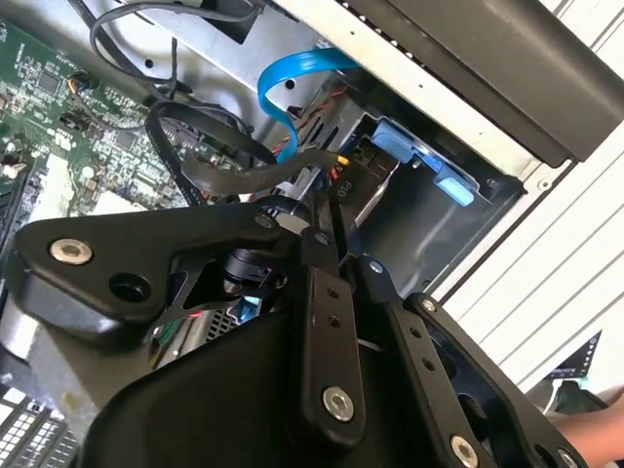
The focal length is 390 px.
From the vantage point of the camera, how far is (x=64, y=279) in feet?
0.22

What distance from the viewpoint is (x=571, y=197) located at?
1.066 feet

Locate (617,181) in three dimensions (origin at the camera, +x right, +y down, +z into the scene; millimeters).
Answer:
(256, -42, 318)

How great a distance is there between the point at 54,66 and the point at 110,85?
0.121 feet

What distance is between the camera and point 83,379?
6.3 centimetres

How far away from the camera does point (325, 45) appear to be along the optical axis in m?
0.14

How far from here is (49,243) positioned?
7.1cm

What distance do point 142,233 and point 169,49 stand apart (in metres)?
0.23

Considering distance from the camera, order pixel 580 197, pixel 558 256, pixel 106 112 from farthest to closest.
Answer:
pixel 558 256 → pixel 580 197 → pixel 106 112

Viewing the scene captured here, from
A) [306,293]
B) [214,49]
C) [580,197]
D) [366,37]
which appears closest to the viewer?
[306,293]

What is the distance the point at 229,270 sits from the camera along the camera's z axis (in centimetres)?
10.8

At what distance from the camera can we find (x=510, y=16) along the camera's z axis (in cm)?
12.2

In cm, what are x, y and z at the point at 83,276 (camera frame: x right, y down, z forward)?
(-4.0, 0.8, 6.8)

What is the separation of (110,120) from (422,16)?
0.24 metres

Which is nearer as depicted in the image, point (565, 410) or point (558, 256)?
point (558, 256)

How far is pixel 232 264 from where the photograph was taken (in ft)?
0.35

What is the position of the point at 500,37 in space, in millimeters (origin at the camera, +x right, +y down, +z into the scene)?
(61, -63, 123)

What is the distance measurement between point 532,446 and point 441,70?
0.11 metres

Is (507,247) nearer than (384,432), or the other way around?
(384,432)

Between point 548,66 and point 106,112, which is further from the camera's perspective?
point 106,112

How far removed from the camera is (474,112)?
0.13 m

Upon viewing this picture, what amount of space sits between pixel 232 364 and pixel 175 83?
237mm

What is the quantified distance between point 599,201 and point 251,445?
37.3cm
